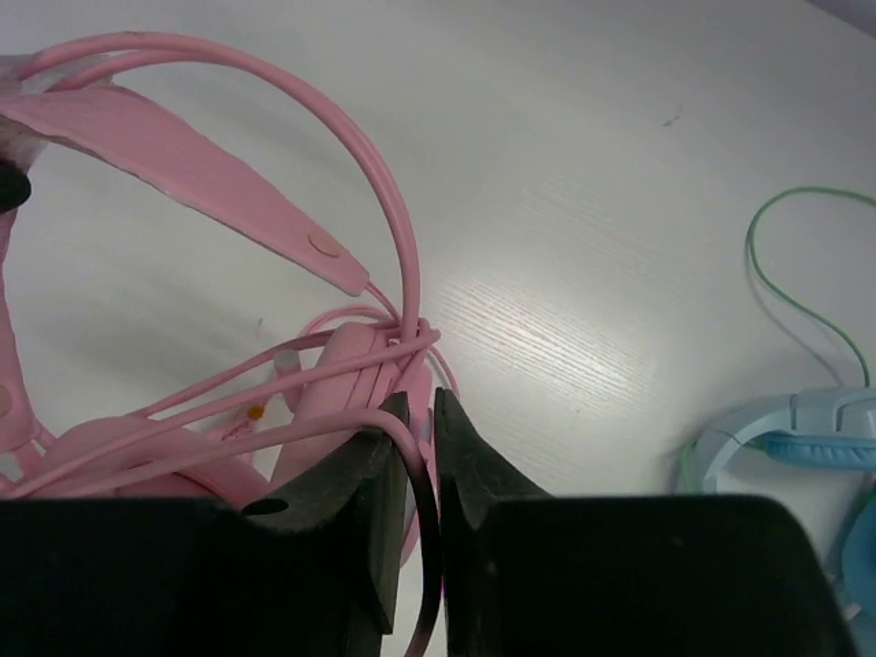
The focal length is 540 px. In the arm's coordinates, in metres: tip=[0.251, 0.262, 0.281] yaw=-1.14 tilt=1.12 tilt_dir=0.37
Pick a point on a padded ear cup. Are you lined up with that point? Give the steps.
Padded ear cup: pixel (831, 452)
Going straight down, the gripper lands at: (396, 442)
Offset right in the image ≈ 0.279 m
Offset up in the image ≈ -0.013 m
Image right, in the arm's axes = (cos(yaw), sin(yaw)) = (cos(-1.14), sin(-1.14)) = (0.418, -0.909)
Image up, in the arm's axes = (-sin(yaw), cos(yaw)) = (0.909, 0.418)
Move = offset right × image right + offset up × image up = 0.279 × (0.418, -0.909) + (-0.013) × (0.909, 0.418) = (0.105, -0.259) m
New position = tip + move = (0.251, 0.262) + (0.105, -0.259) = (0.356, 0.003) m
Distance to move = √(0.105² + (-0.259)²) = 0.279 m
Lined up (within 0.02 m)? 0.279 ≥ 0.02, so no
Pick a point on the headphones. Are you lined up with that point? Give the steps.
Headphones: pixel (62, 99)
Going straight down, the gripper lands at: (396, 442)
Offset right in the image ≈ -0.110 m
Offset up in the image ≈ 0.092 m
Image right, in the arm's axes = (cos(yaw), sin(yaw)) = (cos(-1.14), sin(-1.14)) = (0.418, -0.909)
Image up, in the arm's axes = (-sin(yaw), cos(yaw)) = (0.909, 0.418)
Move = offset right × image right + offset up × image up = -0.110 × (0.418, -0.909) + 0.092 × (0.909, 0.418) = (0.038, 0.138) m
New position = tip + move = (0.251, 0.262) + (0.038, 0.138) = (0.289, 0.400) m
Distance to move = √(0.038² + 0.138²) = 0.143 m
Lined up (within 0.02 m)? 0.143 ≥ 0.02, so no
